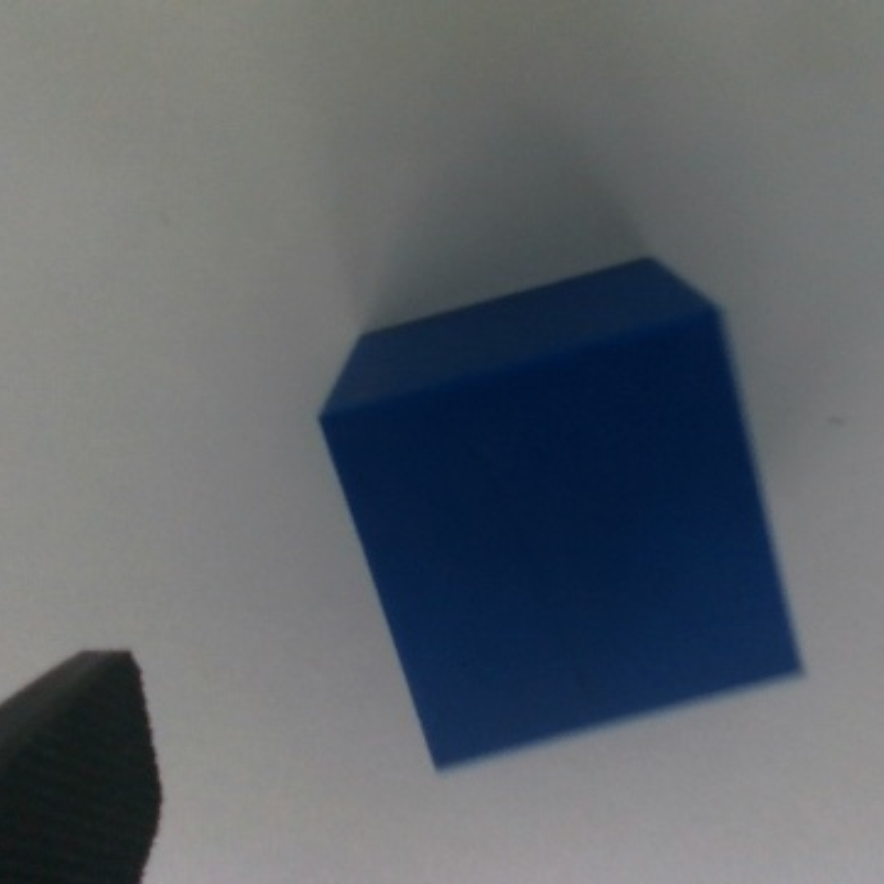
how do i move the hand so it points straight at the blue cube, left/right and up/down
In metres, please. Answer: It needs 0.002 meters left and 0.009 meters up.
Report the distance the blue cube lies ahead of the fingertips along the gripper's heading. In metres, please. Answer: 0.025 meters.
